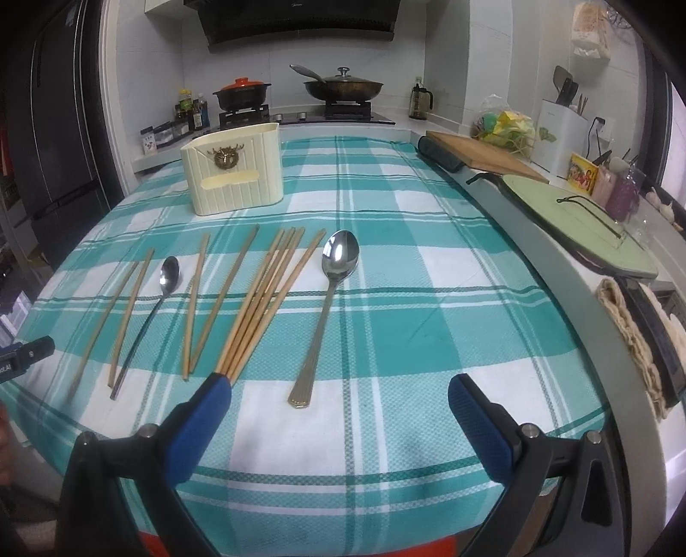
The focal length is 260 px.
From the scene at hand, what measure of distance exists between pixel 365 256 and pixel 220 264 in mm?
171

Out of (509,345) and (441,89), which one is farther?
(441,89)

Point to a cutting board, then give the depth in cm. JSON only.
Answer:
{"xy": [480, 154], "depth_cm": 43.2}

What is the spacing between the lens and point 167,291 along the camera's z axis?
24.8 cm

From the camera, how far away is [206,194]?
1.166ft

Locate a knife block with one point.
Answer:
(562,129)

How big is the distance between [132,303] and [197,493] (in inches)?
8.84

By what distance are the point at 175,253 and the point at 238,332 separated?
0.607 feet

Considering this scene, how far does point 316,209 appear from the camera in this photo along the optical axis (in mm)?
378

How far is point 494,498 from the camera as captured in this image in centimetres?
11.3

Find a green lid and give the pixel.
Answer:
[579,219]

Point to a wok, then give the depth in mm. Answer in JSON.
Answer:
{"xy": [343, 86], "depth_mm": 710}

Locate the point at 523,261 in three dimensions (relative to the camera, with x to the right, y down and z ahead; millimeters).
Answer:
(251, -48, 292)

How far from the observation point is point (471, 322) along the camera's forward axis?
0.23m

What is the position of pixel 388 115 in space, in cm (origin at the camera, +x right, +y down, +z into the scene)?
(23.0, -83.3, 98.8)

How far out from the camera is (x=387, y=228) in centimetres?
34.0

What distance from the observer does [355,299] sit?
249mm

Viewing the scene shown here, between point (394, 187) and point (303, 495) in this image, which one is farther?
point (394, 187)

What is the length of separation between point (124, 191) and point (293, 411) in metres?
1.02

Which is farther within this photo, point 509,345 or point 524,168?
point 524,168

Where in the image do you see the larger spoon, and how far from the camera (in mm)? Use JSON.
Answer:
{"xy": [330, 300], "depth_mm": 247}

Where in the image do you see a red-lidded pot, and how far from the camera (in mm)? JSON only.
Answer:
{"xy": [242, 92], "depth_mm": 730}

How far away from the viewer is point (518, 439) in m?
0.06
